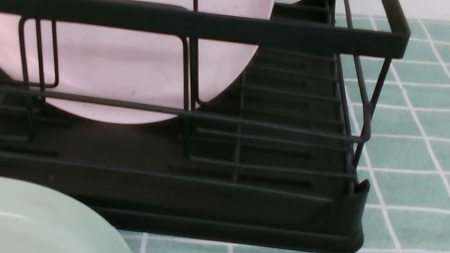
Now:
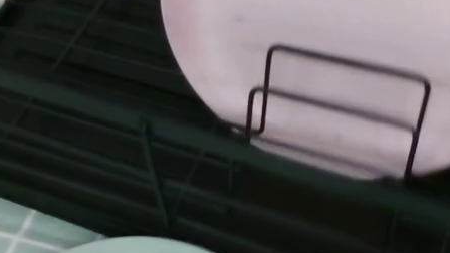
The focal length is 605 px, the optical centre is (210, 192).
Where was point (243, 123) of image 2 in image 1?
[37, 81]
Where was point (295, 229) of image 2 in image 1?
[103, 157]
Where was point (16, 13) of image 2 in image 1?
out of view
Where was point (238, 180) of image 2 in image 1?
[39, 127]
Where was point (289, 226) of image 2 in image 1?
[96, 155]
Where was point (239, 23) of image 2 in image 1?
out of view
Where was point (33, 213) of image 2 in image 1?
out of view
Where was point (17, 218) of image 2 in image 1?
out of view
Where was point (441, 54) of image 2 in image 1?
out of view
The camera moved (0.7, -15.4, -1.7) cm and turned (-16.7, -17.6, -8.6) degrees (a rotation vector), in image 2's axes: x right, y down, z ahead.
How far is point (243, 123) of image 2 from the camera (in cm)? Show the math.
Match in image 1: (37, 81)
Lens distortion: small
Without the rotation = (37, 81) rotated by (16.7, 17.6, 8.6) degrees = (254, -123)
Shift in y = -123 − 123 = -246 px
Pixels from centre = -123 − 192 = -315 px
Depth = (focal length × move down − pixels from centre × move ahead) ÷ shift = (605 × (-15.4) − (-315) × (-1.7)) ÷ (-246) = (-9317 − 535.5) ÷ (-246) = -9852.5 ÷ (-246) = 40.1 cm
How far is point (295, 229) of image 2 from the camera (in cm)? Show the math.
Match in image 1: (103, 157)
Lens distortion: small
Without the rotation = (103, 157) rotated by (16.7, 17.6, 8.6) degrees = (311, -31)
Shift in y = -31 − 229 = -260 px
Pixels from centre = -31 − 192 = -223 px
Depth = (focal length × move down − pixels from centre × move ahead) ÷ shift = (605 × (-15.4) − (-223) × (-1.7)) ÷ (-260) = (-9317 − 379.1) ÷ (-260) = -9696.1 ÷ (-260) = 37.3 cm
